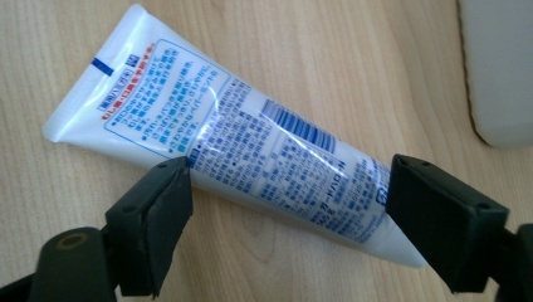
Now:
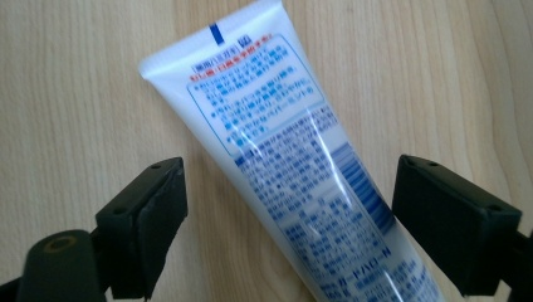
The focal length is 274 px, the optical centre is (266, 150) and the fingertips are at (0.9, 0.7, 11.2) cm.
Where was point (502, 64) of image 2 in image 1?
[411, 42]
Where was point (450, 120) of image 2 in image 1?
[379, 86]
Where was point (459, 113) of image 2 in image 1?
[385, 81]
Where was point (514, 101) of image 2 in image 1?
[423, 70]
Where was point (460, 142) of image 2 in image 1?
[389, 105]
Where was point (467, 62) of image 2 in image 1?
[385, 39]
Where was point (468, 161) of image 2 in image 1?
[397, 120]
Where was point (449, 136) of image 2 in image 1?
[380, 100]
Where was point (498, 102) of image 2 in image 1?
[412, 71]
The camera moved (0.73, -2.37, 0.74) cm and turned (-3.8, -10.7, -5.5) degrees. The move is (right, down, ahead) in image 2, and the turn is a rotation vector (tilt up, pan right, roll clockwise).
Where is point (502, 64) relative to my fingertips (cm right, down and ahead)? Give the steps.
Same point in image 1: (411, 42)
Lens distortion: small
Corrected for the turn = (411, 42) rotated by (3.8, 10.7, 5.5) degrees = (504, 23)
Disparity in y = 23 - 64 = -41 px
Pixels from centre = 23 - 150 = -127 px
Depth = (focal length * move down - pixels from centre * move ahead) / disparity = (274 * (-2.37) - (-127) * 0.74) / (-41) = (-649.38 - (-93.98)) / (-41) = -555.4 / (-41) = 13.5 cm
Right of the camera = (x - centre x) * depth / focal length = (502 - 266) * 13.5 / 274 = 11.6 cm
Down from the camera = (y - centre y) * depth / focal length = (64 - 150) * 13.5 / 274 = -4.2 cm
From the fingertips = (right, down, depth) - fingertips = (11.6, -4.2, 13.5) - (0.9, 0.7, 11.2) = (10.7, -4.9, 2.3) cm
Is that point where the fingertips would close? no
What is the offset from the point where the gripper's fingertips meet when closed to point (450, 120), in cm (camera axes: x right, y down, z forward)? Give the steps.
Same point in image 1: (379, 86)
Lens distortion: small
Corrected for the turn = (379, 86) rotated by (3.8, 10.7, 5.5) degrees = (455, 74)
Disparity in y = 74 - 120 = -46 px
Pixels from centre = 74 - 150 = -76 px
Depth = (focal length * move down - pixels from centre * move ahead) / disparity = (274 * (-2.37) - (-76) * 0.74) / (-46) = (-649.38 - (-56.24)) / (-46) = -593.14 / (-46) = 12.9 cm
Right of the camera ~ 8.8 cm
Down from the camera ~ -1.5 cm
From the fingertips = (right, down, depth) - fingertips = (8.8, -1.5, 12.9) - (0.9, 0.7, 11.2) = (7.9, -2.2, 1.7) cm
Is that point where the fingertips would close? no
